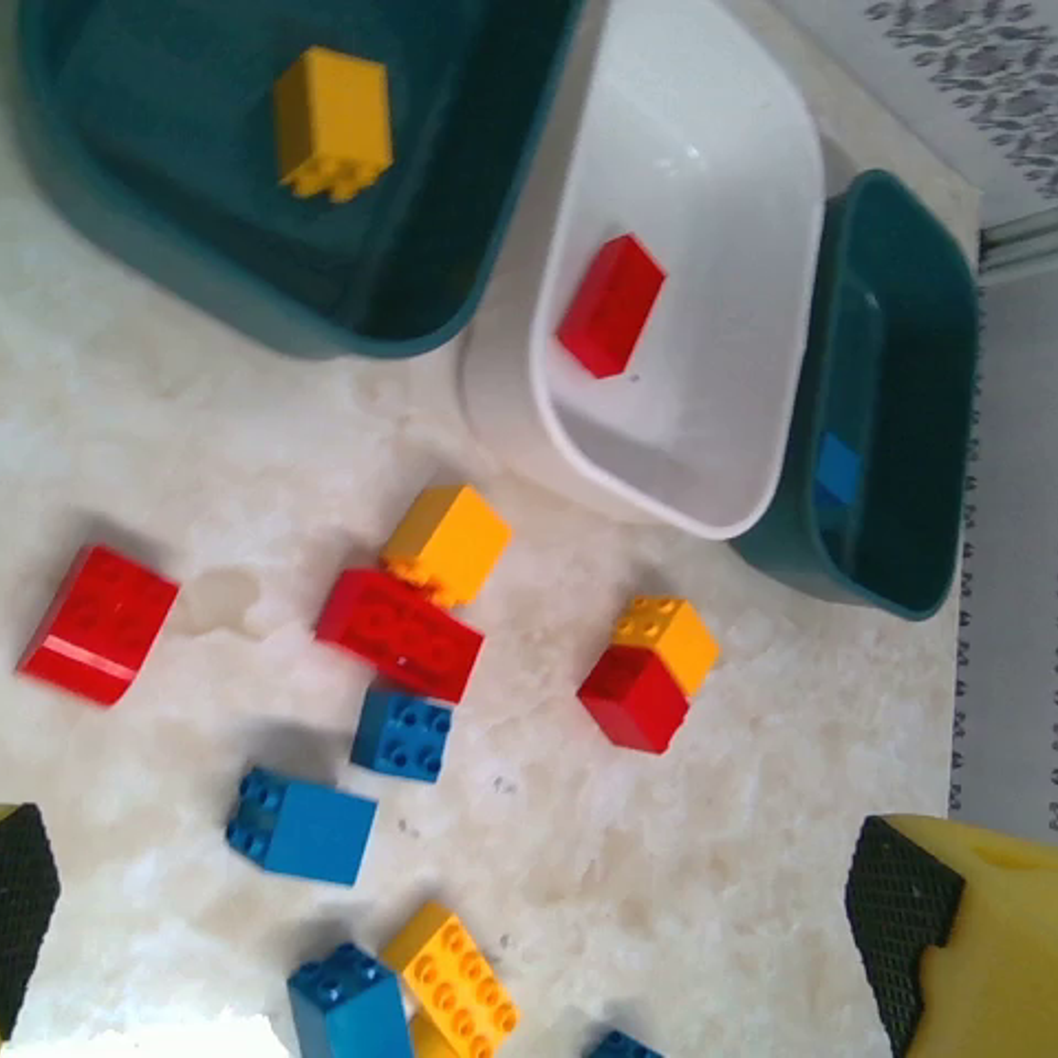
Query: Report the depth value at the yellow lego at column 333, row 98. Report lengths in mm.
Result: About 316 mm
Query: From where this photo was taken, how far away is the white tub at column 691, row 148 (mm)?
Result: About 473 mm
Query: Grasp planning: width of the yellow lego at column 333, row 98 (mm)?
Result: About 43 mm
